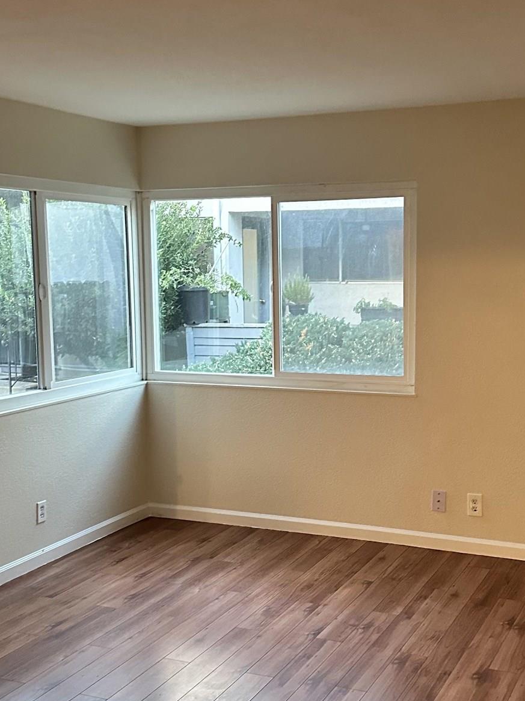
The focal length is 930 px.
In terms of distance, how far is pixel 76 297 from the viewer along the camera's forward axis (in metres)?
5.38

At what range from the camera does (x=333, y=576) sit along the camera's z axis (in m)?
4.85

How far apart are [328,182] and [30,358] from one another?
1913 millimetres

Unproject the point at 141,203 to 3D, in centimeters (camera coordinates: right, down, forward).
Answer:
(-75, -91, 588)

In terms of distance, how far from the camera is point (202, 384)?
229 inches

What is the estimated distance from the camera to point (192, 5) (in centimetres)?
294

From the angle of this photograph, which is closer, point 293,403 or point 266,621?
point 266,621

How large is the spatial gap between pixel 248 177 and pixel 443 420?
182 cm

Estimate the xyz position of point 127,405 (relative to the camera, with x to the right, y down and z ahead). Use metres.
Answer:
(-0.83, 0.34, 5.78)

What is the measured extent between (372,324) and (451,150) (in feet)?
3.43

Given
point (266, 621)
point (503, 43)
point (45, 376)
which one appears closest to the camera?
point (503, 43)

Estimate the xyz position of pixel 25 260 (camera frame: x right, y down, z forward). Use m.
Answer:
(-1.24, -0.47, 4.97)

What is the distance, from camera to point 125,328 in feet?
19.3

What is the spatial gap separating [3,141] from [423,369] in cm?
250

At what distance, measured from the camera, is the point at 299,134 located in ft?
17.6

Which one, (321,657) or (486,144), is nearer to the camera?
(321,657)

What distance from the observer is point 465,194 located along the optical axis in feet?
16.3

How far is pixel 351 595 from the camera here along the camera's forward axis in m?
4.57

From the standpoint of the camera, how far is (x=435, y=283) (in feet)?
16.7

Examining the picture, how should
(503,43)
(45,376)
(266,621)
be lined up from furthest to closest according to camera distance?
(45,376) → (266,621) → (503,43)

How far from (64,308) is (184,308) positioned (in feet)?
2.92

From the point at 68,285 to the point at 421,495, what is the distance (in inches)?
91.1
